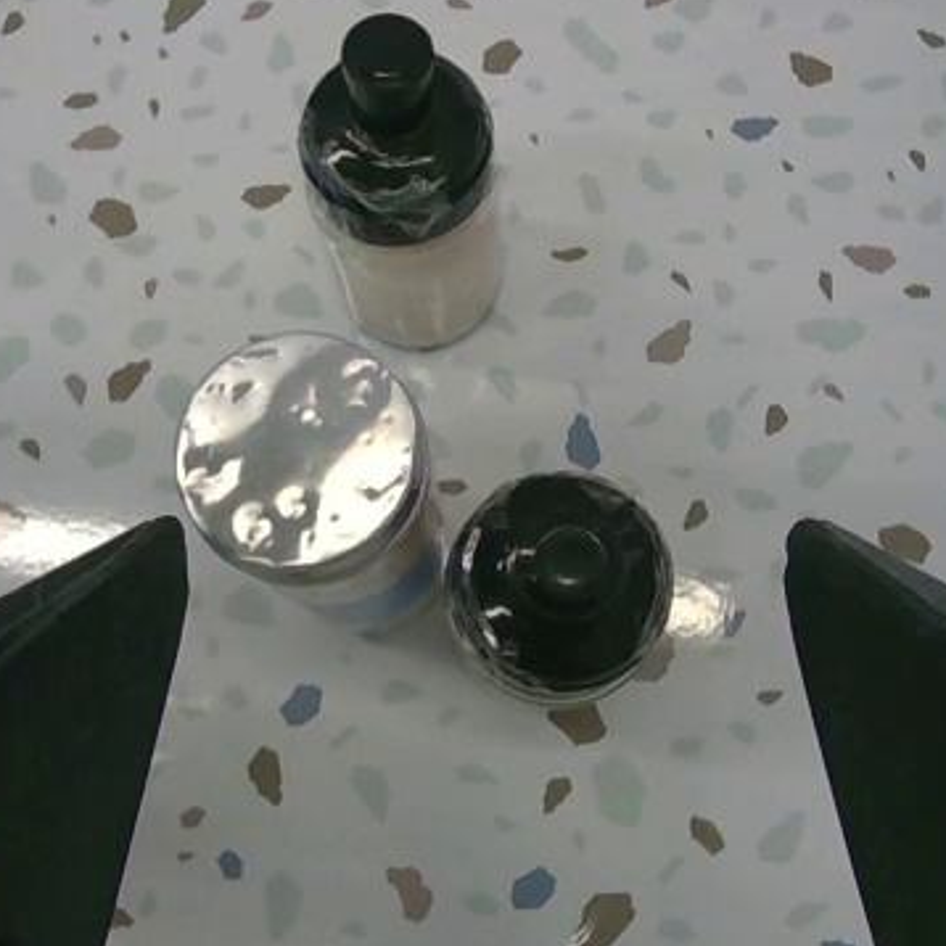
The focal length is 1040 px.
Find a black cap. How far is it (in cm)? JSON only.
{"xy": [558, 564], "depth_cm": 23.7}
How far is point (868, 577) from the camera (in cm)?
11.7
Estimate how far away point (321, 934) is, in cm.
34.4
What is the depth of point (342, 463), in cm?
23.7
